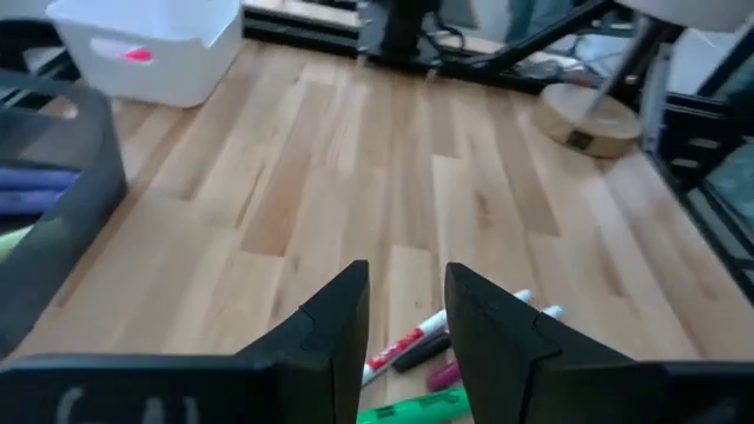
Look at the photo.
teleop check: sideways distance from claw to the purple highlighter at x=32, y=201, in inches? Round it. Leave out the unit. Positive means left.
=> 11
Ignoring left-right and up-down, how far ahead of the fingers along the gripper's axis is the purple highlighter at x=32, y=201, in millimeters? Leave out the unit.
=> 172
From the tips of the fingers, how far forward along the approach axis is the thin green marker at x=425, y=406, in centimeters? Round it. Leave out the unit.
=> 9
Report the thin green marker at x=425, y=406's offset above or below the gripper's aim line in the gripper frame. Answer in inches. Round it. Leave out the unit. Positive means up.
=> -5
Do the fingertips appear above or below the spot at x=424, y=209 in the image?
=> below
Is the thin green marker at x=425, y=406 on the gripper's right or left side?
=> right
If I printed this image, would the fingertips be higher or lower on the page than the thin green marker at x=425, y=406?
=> higher
